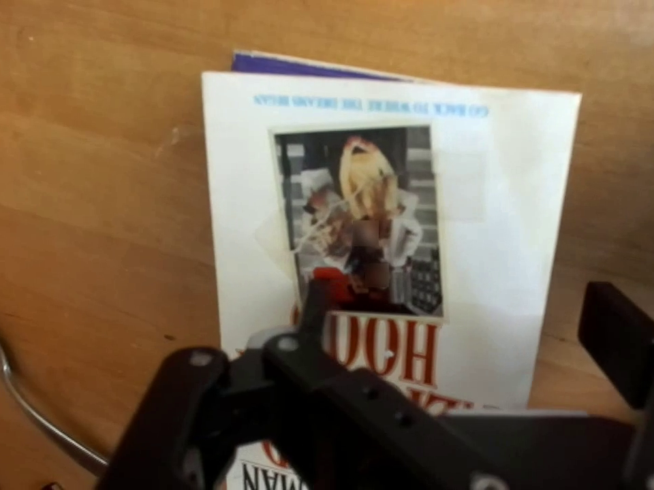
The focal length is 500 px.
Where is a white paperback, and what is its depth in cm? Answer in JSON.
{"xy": [389, 181], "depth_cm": 14.1}
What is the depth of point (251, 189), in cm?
15.5
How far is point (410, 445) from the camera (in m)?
0.08
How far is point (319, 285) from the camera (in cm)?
15.0
